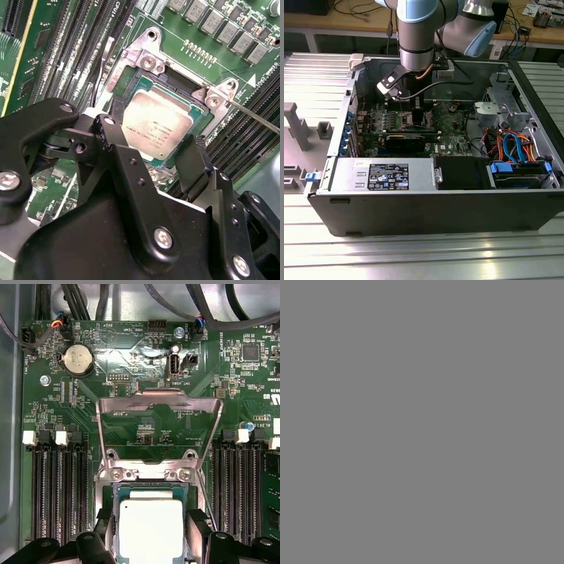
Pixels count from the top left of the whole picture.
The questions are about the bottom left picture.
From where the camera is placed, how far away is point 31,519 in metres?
0.154

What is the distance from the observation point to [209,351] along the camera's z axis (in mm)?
166

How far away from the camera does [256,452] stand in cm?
15.8

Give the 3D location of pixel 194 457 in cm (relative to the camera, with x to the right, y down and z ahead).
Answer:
(3.8, 2.3, 16.1)

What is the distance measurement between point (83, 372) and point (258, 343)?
0.416 ft

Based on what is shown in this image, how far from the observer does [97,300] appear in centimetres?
18.3

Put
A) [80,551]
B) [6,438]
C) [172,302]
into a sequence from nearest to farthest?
[80,551] < [6,438] < [172,302]

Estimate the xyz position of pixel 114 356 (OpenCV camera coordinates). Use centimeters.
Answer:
(-1.8, -4.8, 16.4)

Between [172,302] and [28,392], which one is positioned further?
[172,302]

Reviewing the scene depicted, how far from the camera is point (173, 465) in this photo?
6.10 inches

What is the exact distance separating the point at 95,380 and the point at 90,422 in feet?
0.098

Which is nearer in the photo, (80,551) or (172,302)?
(80,551)

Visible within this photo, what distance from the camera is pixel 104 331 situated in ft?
0.541

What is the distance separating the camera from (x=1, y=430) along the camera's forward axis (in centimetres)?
14.0

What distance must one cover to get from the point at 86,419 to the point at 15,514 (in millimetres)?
80

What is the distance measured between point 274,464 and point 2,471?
17.0 centimetres

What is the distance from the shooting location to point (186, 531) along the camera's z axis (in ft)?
0.474
